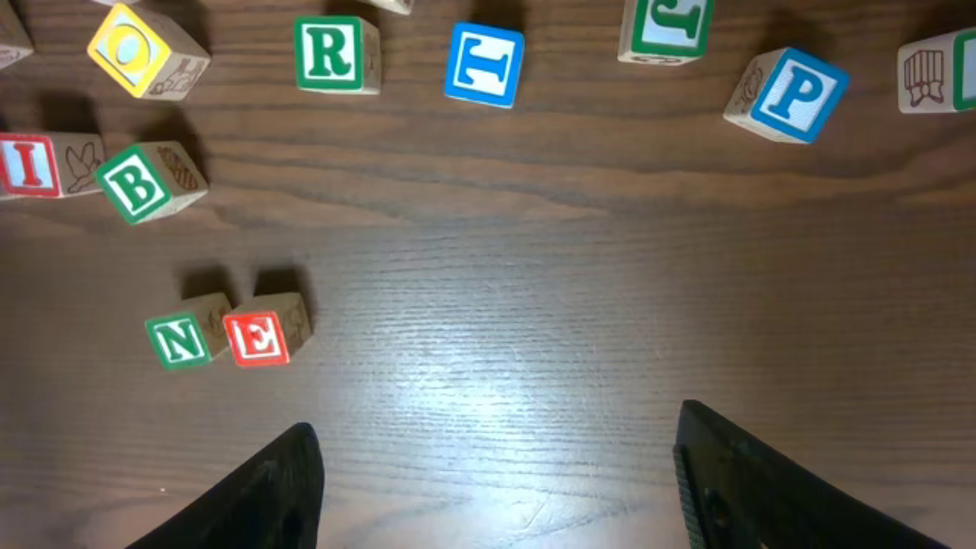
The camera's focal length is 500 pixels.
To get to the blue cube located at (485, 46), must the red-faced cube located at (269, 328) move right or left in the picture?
right
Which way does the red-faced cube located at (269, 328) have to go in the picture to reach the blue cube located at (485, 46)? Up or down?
up
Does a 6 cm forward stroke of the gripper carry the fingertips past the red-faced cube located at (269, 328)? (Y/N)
N
